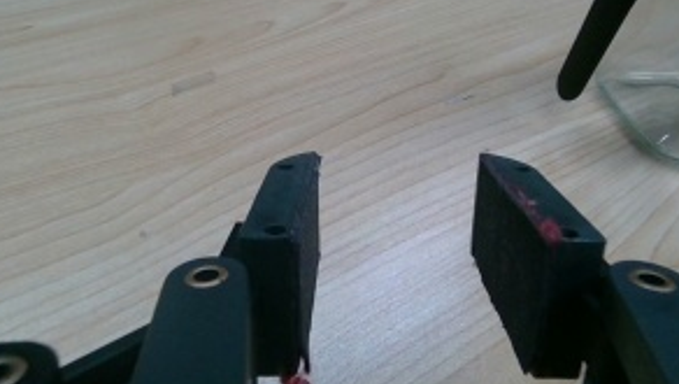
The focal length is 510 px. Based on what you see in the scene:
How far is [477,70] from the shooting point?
254 millimetres

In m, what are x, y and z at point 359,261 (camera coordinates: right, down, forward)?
(0.007, 0.023, 0.169)

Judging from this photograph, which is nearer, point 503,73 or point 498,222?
point 498,222

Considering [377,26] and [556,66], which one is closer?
[556,66]

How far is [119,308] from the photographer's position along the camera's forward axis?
6.09 inches

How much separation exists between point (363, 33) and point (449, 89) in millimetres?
66

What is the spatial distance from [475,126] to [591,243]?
157 millimetres

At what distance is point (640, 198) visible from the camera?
0.630 ft

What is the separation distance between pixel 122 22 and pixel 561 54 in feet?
0.800

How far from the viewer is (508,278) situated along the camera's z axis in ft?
0.289

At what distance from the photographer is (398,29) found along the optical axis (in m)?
0.283

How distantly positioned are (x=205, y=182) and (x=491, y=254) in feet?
0.415

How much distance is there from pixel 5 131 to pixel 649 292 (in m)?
0.234

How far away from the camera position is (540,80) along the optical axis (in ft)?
0.819

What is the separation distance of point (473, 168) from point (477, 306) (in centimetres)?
6.4

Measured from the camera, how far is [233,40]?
26.9cm

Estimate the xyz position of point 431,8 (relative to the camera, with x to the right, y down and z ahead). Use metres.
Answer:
(0.057, -0.113, 0.304)

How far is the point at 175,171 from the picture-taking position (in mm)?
197

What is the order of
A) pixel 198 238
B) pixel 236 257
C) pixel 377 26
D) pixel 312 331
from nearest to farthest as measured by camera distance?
1. pixel 236 257
2. pixel 312 331
3. pixel 198 238
4. pixel 377 26

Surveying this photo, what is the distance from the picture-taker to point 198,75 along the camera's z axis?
0.802 ft

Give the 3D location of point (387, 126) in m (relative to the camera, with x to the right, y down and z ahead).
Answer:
(0.021, -0.029, 0.220)

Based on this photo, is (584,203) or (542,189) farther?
(584,203)

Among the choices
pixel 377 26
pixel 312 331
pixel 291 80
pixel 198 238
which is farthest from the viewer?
pixel 377 26
